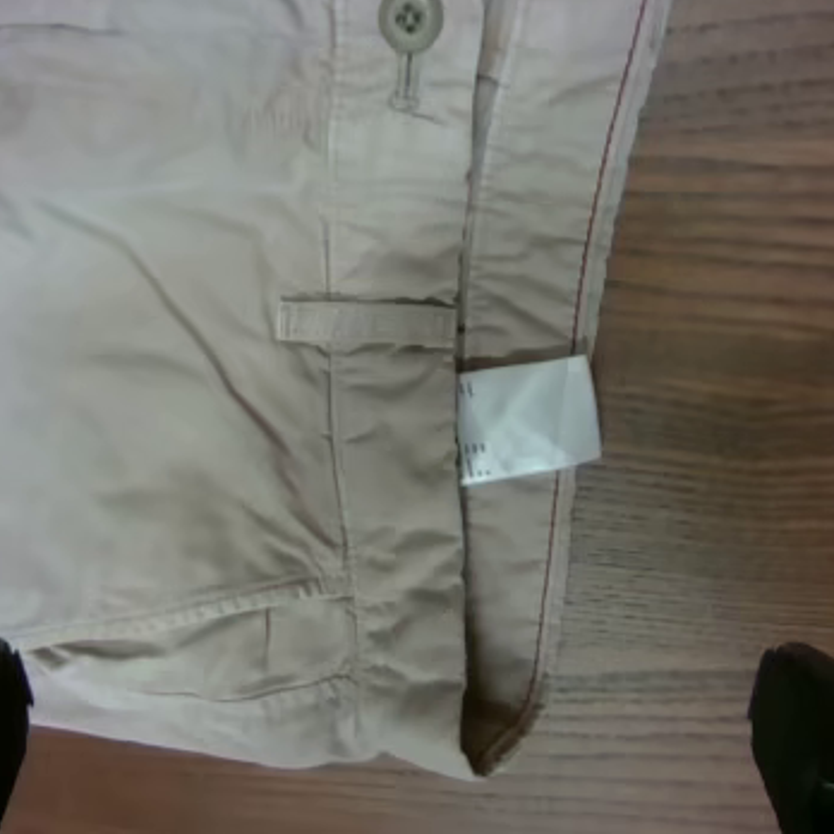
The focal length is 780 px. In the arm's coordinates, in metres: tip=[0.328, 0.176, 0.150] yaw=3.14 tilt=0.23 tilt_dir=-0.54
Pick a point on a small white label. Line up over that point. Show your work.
Small white label: at (526, 403)
Spot straight below the gripper: (491, 357)
Gap right in the image ≈ 0.011 m
Gap up in the image ≈ -0.013 m
Image right, in the arm's axes = (cos(yaw), sin(yaw)) = (cos(3.14), sin(3.14)) = (-1.000, 0.002)
Image up, in the arm's axes = (-sin(yaw), cos(yaw)) = (-0.002, -1.000)
Move = gap right × image right + gap up × image up = 0.011 × (-1.000, 0.002) + (-0.013) × (-0.002, -1.000) = (-0.011, 0.013) m
Goal = tip + move = (0.328, 0.176) + (-0.011, 0.013) = (0.317, 0.189) m
Length of the move = √((-0.011)² + 0.013²) = 0.017 m
Already lined up (within 0.02 m)? 0.017 < 0.02, so yes
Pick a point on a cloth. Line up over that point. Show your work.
Cloth: at (77, 272)
Spot straight below the gripper: (491, 357)
Gap right in the image ≈ -0.143 m
Gap up in the image ≈ 0.022 m
Image right, in the arm's axes = (cos(yaw), sin(yaw)) = (cos(3.14), sin(3.14)) = (-1.000, 0.002)
Image up, in the arm's axes = (-sin(yaw), cos(yaw)) = (-0.002, -1.000)
Move = gap right × image right + gap up × image up = -0.143 × (-1.000, 0.002) + 0.022 × (-0.002, -1.000) = (0.143, -0.022) m
Goal = tip + move = (0.328, 0.176) + (0.143, -0.022) = (0.471, 0.154) m
Length of the move = √(0.143² + (-0.022)²) = 0.145 m
Already lined up (within 0.02 m)? 0.145 ≥ 0.02, so no
